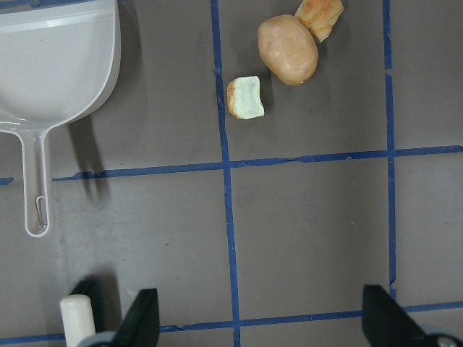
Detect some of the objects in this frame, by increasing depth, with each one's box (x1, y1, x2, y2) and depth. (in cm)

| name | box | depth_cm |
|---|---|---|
| brown potato | [258, 14, 318, 85] | 40.6 |
| white plastic dustpan | [0, 0, 120, 237] | 45.6 |

